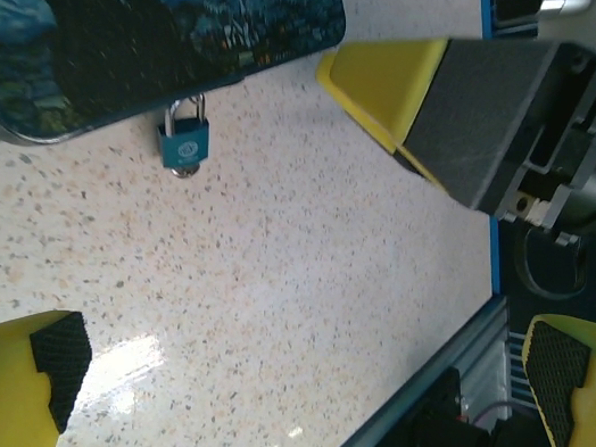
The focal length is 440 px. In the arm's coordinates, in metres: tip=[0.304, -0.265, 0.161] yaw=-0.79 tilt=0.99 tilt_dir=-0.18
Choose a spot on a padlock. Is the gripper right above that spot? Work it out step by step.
Padlock: pixel (184, 137)
Going straight down, the gripper lands at: (33, 258)
Gap right in the picture ≈ 0.056 m
Gap up in the picture ≈ 0.055 m
Picture right, in the arm's axes = (cos(yaw), sin(yaw)) = (cos(-0.79), sin(-0.79)) = (0.704, -0.710)
Picture up, in the arm's axes = (-sin(yaw), cos(yaw)) = (0.710, 0.704)
Move = gap right × picture right + gap up × picture up = 0.056 × (0.704, -0.710) + 0.055 × (0.710, 0.704) = (0.078, -0.001) m
Goal = tip + move = (0.304, -0.265) + (0.078, -0.001) = (0.382, -0.266) m
Distance to move = √(0.078² + (-0.001)²) = 0.078 m
Lined up (within 0.02 m)? 0.078 ≥ 0.02, so no
